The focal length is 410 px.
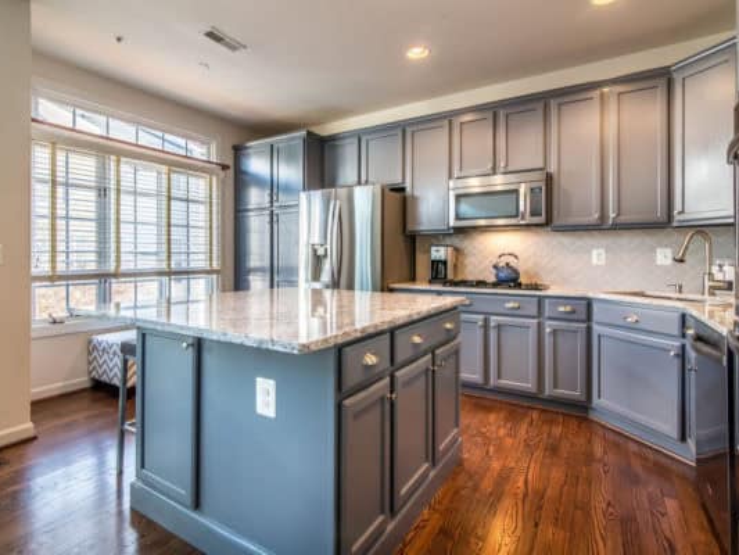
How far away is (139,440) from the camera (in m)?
1.77

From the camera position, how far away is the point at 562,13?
2623 millimetres

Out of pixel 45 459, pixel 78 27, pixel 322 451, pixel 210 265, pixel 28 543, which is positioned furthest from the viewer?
pixel 210 265

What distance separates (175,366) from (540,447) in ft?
6.95

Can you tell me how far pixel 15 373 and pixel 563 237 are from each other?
4.09m

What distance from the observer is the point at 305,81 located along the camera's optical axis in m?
3.61

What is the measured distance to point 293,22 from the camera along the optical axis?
272 cm

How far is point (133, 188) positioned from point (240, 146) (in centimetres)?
139

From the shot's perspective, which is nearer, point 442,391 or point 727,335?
point 727,335

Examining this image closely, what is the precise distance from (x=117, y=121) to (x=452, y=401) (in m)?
3.80

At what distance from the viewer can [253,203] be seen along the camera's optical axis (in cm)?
469

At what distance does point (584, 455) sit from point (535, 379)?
75cm

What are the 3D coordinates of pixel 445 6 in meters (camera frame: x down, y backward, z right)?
(-1.68, -2.54, 0.47)

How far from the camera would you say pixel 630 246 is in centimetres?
325

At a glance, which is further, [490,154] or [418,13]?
[490,154]

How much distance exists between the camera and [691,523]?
1.78 metres

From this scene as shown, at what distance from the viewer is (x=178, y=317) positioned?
148cm

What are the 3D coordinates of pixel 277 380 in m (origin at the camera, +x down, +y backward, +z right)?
(0.35, -1.36, -0.31)

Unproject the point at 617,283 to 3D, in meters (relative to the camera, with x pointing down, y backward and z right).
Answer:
(0.05, -3.30, 1.97)

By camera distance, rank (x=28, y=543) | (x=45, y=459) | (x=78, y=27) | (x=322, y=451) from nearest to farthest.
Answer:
(x=322, y=451), (x=28, y=543), (x=45, y=459), (x=78, y=27)

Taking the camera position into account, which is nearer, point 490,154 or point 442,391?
point 442,391

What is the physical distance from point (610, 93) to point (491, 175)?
3.25 feet

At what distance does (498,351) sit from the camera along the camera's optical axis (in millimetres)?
3223
